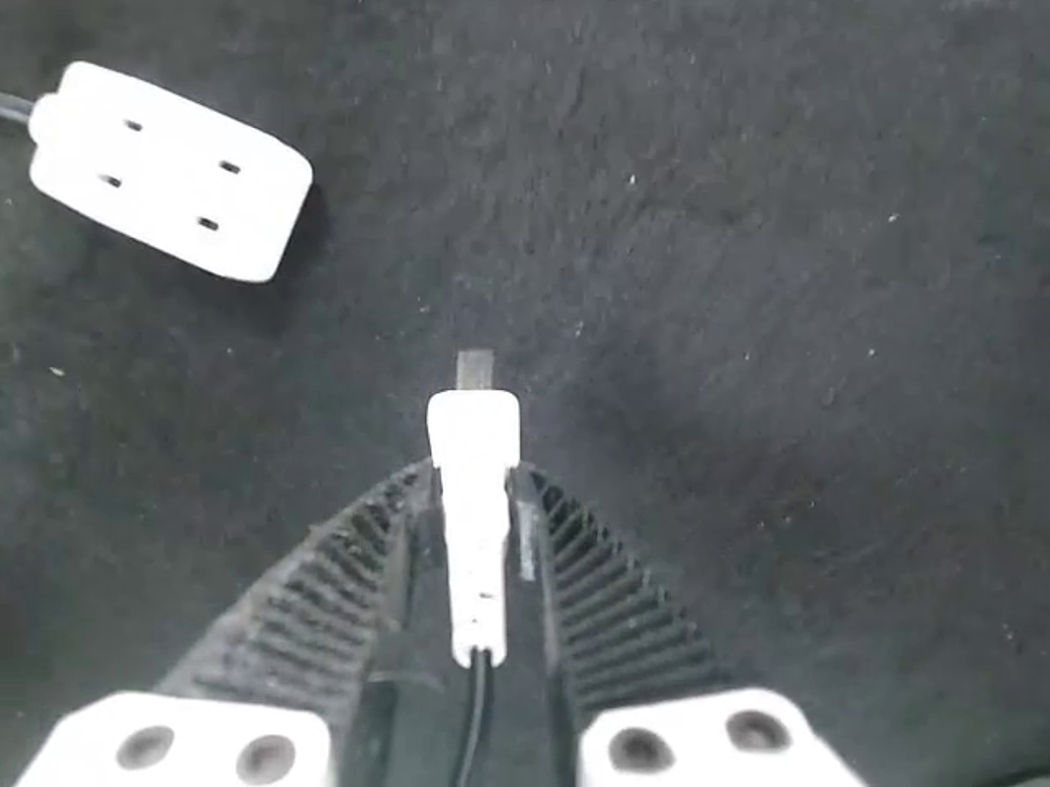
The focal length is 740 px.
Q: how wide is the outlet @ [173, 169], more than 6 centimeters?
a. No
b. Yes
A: a.
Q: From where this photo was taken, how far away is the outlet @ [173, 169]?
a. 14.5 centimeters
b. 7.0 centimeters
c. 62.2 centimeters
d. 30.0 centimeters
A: a.
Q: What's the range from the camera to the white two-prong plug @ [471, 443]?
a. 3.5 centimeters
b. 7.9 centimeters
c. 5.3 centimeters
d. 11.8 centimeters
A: d.
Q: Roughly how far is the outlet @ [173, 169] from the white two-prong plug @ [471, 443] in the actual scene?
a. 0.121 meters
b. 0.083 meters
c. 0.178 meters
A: b.
